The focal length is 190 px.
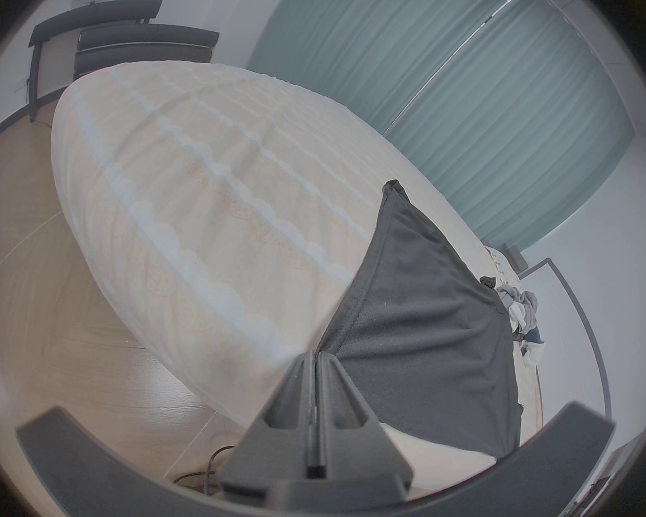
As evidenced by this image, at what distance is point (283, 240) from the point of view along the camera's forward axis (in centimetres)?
14.1

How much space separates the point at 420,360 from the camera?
156mm

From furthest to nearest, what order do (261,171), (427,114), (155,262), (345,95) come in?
(345,95), (427,114), (261,171), (155,262)

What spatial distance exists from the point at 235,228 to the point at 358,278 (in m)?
0.106

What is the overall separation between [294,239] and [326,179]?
0.417 feet

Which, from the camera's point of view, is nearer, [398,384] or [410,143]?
[398,384]

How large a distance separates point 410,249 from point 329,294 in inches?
6.45

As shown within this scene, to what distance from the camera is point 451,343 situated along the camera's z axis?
0.632 feet

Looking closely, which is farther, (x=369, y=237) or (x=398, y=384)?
(x=369, y=237)

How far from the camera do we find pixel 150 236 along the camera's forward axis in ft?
0.290

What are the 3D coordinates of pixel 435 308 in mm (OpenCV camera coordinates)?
(134, 58, 198)

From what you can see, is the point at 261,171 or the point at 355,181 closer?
the point at 261,171

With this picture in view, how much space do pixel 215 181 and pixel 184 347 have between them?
124 millimetres

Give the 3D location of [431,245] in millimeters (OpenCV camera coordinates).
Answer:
(194, -24, 305)

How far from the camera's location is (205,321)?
8.9cm

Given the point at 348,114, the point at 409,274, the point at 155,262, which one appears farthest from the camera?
the point at 348,114

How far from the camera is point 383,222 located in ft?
0.816

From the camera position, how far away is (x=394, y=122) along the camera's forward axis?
1.240 m

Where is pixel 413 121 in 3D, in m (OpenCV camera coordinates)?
(0.713, -1.065, 1.177)

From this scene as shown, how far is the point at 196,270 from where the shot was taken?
9.6 centimetres

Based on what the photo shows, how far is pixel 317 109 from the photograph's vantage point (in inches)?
19.68

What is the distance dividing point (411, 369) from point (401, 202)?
28.6cm

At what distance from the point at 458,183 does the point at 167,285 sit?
71.64 inches
